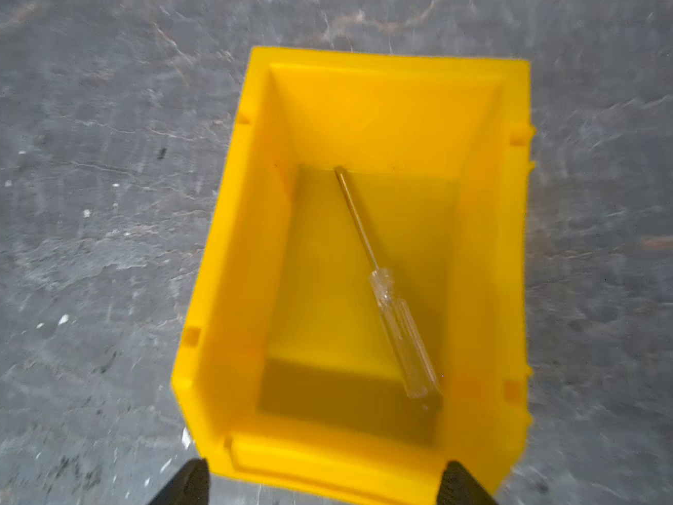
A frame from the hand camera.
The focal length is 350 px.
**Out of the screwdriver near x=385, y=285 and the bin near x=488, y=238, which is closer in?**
bin

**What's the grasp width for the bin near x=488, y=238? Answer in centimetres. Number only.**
11.9

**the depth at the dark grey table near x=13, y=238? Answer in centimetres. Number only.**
24.3

